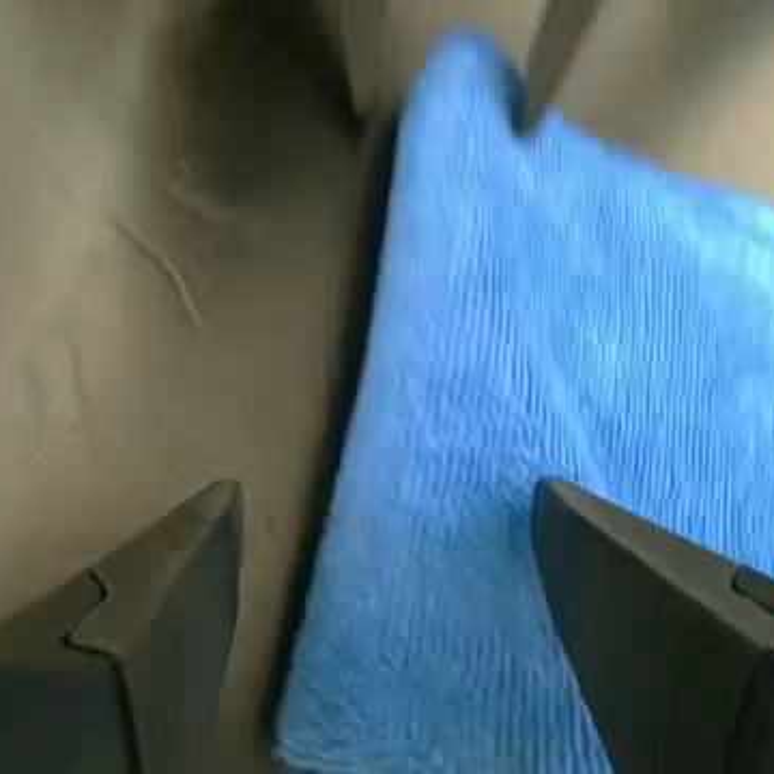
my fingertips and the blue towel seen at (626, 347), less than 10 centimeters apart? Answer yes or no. yes
